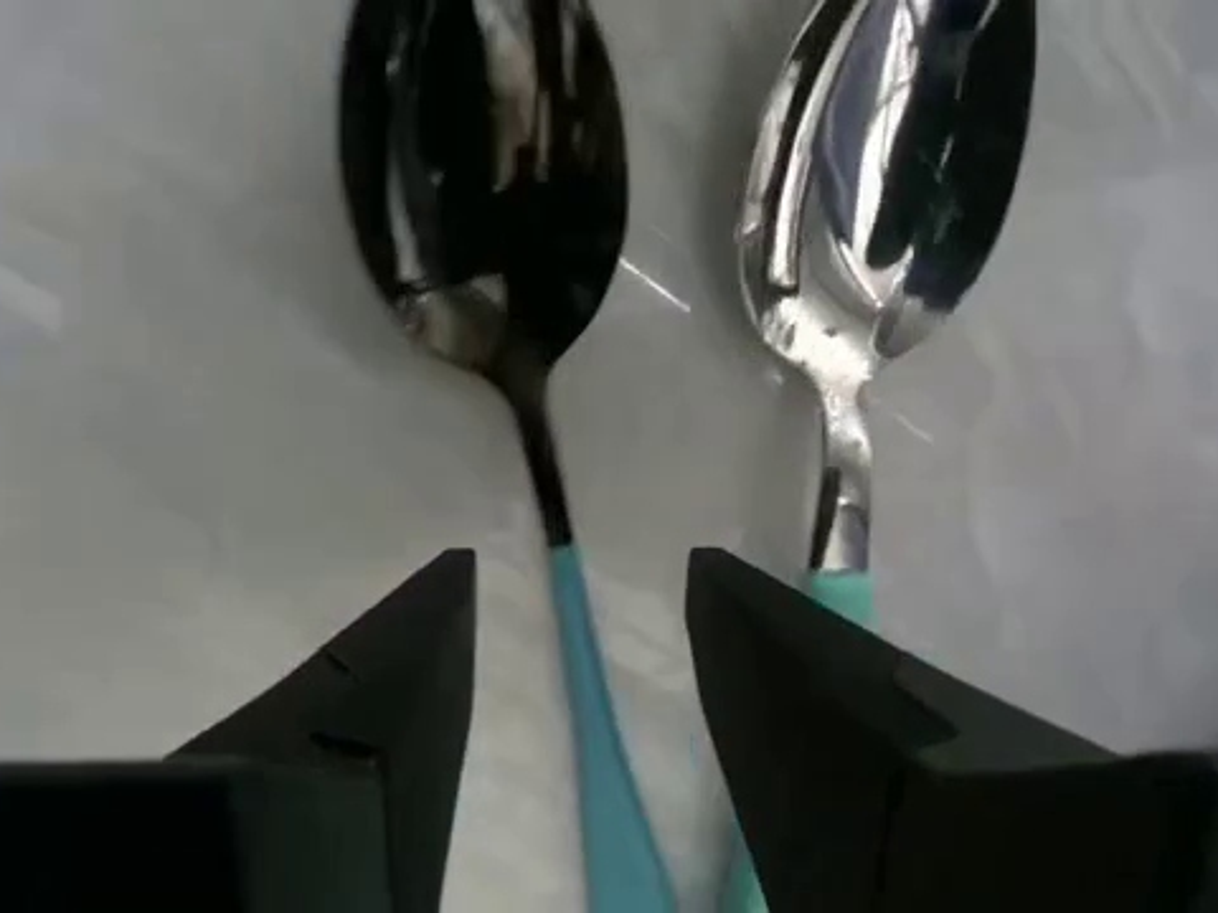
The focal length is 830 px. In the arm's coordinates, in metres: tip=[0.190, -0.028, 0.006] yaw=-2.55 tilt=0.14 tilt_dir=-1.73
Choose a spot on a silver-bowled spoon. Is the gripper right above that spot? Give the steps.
Silver-bowled spoon: at (889, 153)
Where the gripper would land: (583, 548)
Offset right in the picture ~ 0.037 m
Offset up in the picture ~ 0.056 m
Picture right, in the arm's axes = (cos(yaw), sin(yaw)) = (cos(-2.55), sin(-2.55)) = (-0.830, -0.558)
Picture up, in the arm's axes = (-sin(yaw), cos(yaw)) = (0.558, -0.830)
Move = offset right * picture right + offset up * picture up = 0.037 * (-0.830, -0.558) + 0.056 * (0.558, -0.830) = (0.001, -0.067) m
Goal = tip + move = (0.190, -0.028) + (0.001, -0.067) = (0.191, -0.095) m
Length of the move = sqrt(0.001**2 + (-0.067)**2) = 0.067 m
Lined up (within 0.02 m)? 0.067 >= 0.02, so no
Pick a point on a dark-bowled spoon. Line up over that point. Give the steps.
Dark-bowled spoon: at (485, 153)
Where the gripper would land: (583, 548)
Offset right in the picture ~ -0.015 m
Offset up in the picture ~ 0.055 m
Picture right, in the arm's axes = (cos(yaw), sin(yaw)) = (cos(-2.55), sin(-2.55)) = (-0.830, -0.558)
Picture up, in the arm's axes = (-sin(yaw), cos(yaw)) = (0.558, -0.830)
Move = offset right * picture right + offset up * picture up = -0.015 * (-0.830, -0.558) + 0.055 * (0.558, -0.830) = (0.043, -0.037) m
Goal = tip + move = (0.190, -0.028) + (0.043, -0.037) = (0.233, -0.065) m
Length of the move = sqrt(0.043**2 + (-0.037)**2) = 0.057 m
Lined up before the move (within 0.02 m)? 0.057 >= 0.02, so no
